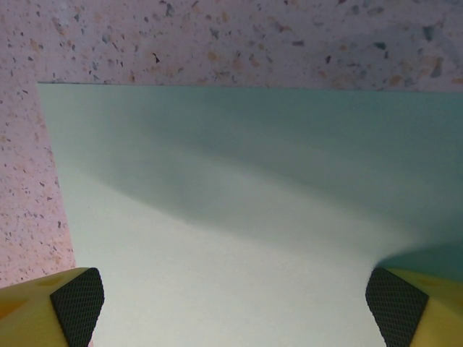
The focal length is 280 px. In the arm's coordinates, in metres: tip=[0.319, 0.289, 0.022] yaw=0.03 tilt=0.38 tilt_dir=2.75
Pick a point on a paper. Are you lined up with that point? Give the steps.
Paper: pixel (235, 213)
Where the gripper would land: (250, 256)
Gap right in the picture ≈ -0.005 m
Gap up in the picture ≈ 0.017 m
Picture right, in the arm's axes = (cos(yaw), sin(yaw)) = (cos(0.03), sin(0.03)) = (1.000, 0.030)
Picture up, in the arm's axes = (-sin(yaw), cos(yaw)) = (-0.030, 1.000)
Move = gap right × picture right + gap up × picture up = -0.005 × (1.000, 0.030) + 0.017 × (-0.030, 1.000) = (-0.006, 0.017) m
Goal = tip + move = (0.319, 0.289) + (-0.006, 0.017) = (0.313, 0.306) m
Distance to move = √((-0.006)² + 0.017²) = 0.018 m
Lined up (within 0.02 m)? 0.018 < 0.02, so yes
